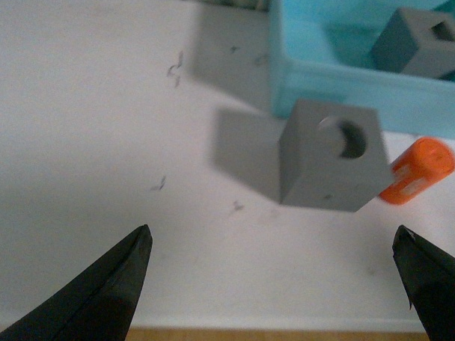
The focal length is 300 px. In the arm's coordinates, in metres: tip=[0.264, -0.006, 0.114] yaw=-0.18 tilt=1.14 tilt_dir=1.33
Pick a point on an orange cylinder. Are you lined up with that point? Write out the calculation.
Orange cylinder: at (428, 161)
Going straight down, the gripper lands at: (213, 319)
Offset right in the picture ≈ 0.201 m
Offset up in the picture ≈ 0.136 m
Picture right, in the arm's axes = (cos(yaw), sin(yaw)) = (cos(-0.18), sin(-0.18)) = (0.984, -0.179)
Picture up, in the arm's axes = (-sin(yaw), cos(yaw)) = (0.179, 0.984)
Move = offset right * picture right + offset up * picture up = 0.201 * (0.984, -0.179) + 0.136 * (0.179, 0.984) = (0.222, 0.098) m
Goal = tip + move = (0.264, -0.006) + (0.222, 0.098) = (0.486, 0.092) m
Distance to move = sqrt(0.222^2 + 0.098^2) = 0.243 m
Lined up (within 0.02 m)? 0.243 >= 0.02, so no
